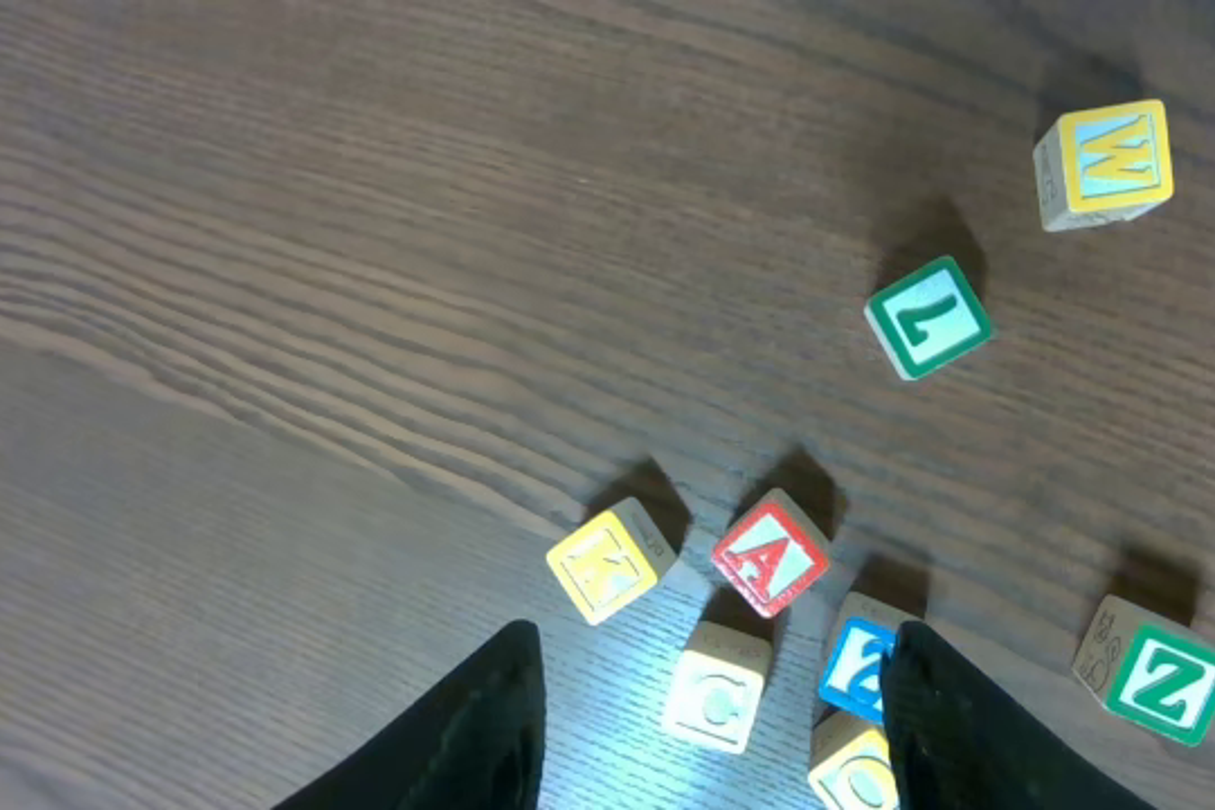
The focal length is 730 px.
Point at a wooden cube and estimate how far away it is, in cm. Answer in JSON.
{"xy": [718, 676], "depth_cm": 24.4}
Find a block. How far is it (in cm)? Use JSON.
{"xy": [1155, 673], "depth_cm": 22.1}
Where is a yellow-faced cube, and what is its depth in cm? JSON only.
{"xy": [615, 554], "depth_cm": 24.9}
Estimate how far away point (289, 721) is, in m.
0.31
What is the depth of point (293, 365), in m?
0.30
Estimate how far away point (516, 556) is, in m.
0.29
